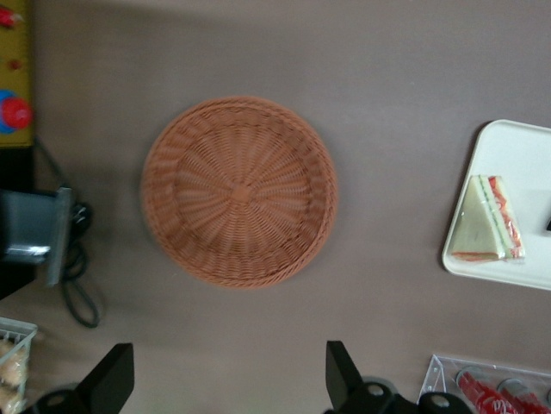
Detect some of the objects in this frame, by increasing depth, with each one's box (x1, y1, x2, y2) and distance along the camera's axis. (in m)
- wrapped sandwich: [449, 175, 524, 261], 0.508 m
- brown wicker basket: [142, 97, 337, 288], 0.550 m
- white tray: [443, 120, 551, 290], 0.551 m
- red soda can: [456, 367, 519, 414], 0.613 m
- clear plastic bin: [419, 354, 551, 413], 0.639 m

